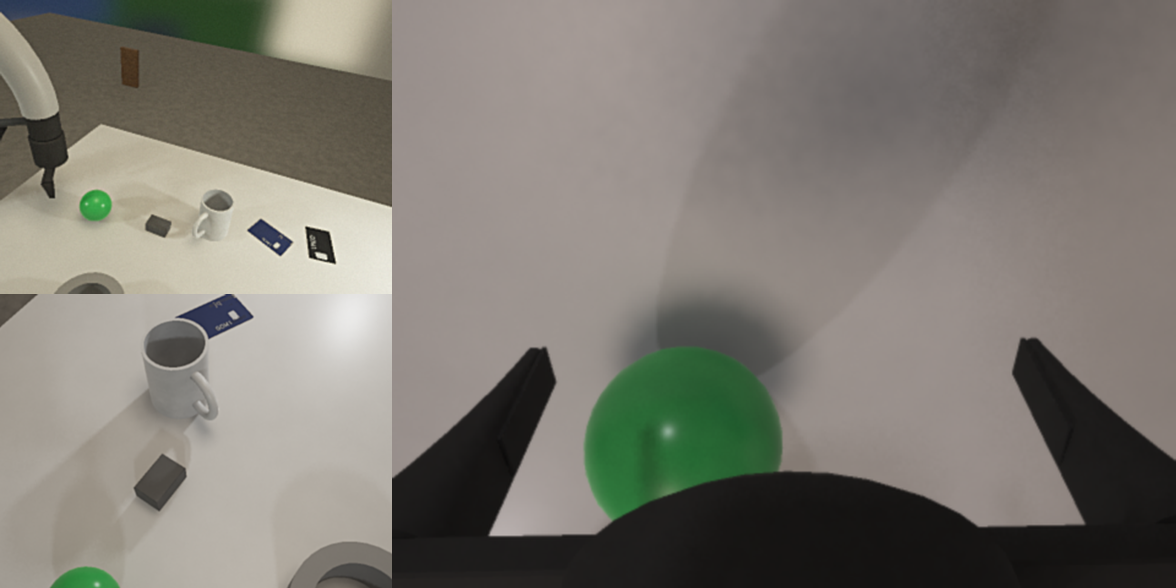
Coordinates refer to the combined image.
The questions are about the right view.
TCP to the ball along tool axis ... 2.7 centimeters
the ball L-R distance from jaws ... Left 3.0 centimeters
